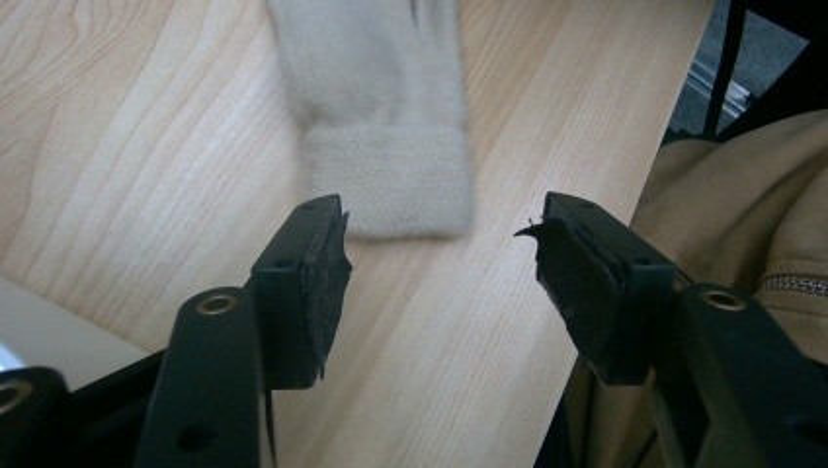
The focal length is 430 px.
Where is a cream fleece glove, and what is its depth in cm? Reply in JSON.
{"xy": [372, 65], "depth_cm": 19.8}
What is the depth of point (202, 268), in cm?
17.9
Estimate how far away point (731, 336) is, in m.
0.063
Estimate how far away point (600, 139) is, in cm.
23.3
